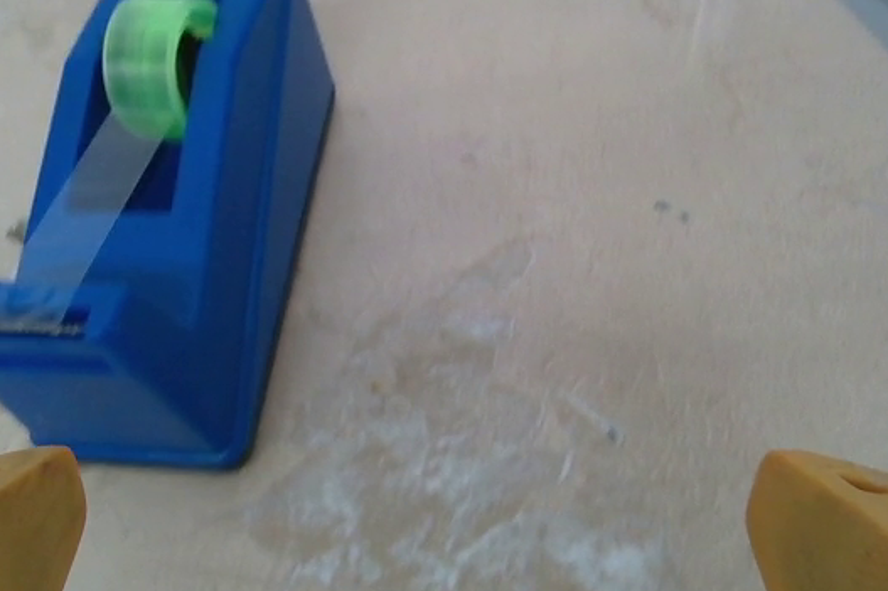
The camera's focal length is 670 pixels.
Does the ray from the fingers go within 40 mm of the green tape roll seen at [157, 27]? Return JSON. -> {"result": false}
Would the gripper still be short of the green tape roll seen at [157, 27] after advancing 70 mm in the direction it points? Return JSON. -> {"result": true}
